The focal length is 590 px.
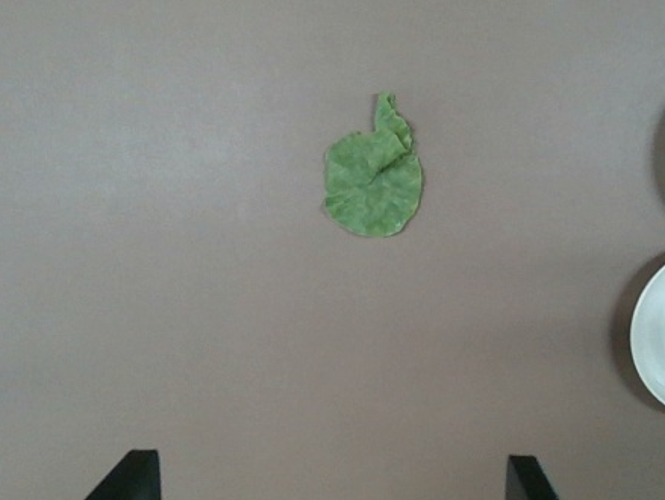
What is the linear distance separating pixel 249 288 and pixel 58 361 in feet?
0.77

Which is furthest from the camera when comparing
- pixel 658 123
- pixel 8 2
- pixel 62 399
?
pixel 62 399

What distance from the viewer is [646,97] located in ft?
1.97

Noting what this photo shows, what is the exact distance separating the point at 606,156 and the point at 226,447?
531 millimetres

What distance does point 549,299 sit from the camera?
0.63 meters

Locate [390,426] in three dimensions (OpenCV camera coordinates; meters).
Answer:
(0.066, 0.200, 0.659)

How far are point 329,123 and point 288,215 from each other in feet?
0.35

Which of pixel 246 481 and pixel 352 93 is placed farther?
pixel 246 481

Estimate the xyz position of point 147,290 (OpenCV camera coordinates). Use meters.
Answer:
(-0.204, 0.045, 0.663)

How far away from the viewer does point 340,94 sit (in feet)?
2.05

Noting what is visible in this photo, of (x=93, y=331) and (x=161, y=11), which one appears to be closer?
(x=161, y=11)

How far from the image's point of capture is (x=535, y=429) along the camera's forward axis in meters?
0.65

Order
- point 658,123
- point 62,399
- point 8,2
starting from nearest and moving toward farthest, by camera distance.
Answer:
point 658,123, point 8,2, point 62,399

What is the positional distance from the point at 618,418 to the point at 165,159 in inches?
22.79

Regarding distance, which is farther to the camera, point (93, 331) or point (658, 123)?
point (93, 331)

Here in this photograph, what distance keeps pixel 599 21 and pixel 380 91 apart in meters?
0.24

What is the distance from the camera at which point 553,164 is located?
614 mm

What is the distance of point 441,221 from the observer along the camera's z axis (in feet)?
2.07

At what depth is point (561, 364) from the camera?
25.04 inches

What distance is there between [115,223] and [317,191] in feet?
0.73

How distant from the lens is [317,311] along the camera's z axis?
651 mm

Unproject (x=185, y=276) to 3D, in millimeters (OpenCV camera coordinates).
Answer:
(-161, 30, 658)

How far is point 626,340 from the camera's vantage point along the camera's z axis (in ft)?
2.06
